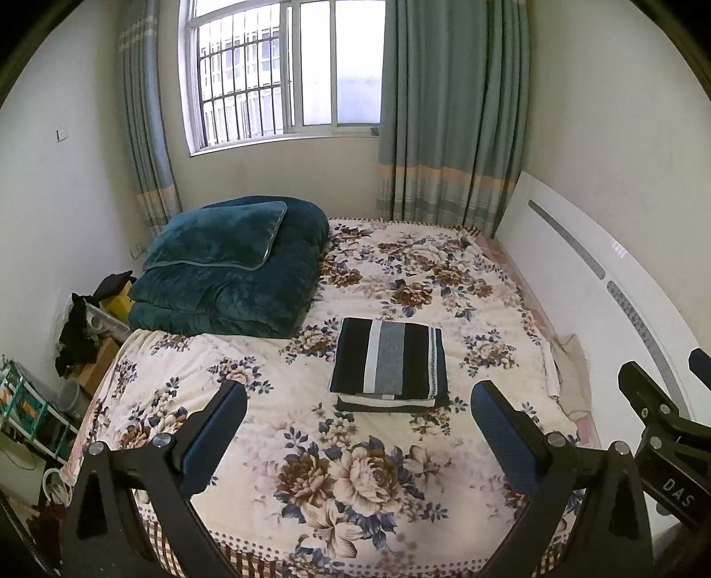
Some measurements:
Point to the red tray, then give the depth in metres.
I can't tell, because I don't see any red tray.
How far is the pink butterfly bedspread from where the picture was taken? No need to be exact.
I'd need a view that shows the pink butterfly bedspread, and this one doesn't.
Locate the folded striped garment with one point.
x=389, y=360
Find the floral bedspread and give the pixel.
x=400, y=467
Where in the image do you see a folded teal quilt, and how far from the camera (in metres)?
x=231, y=271, 0.90 m
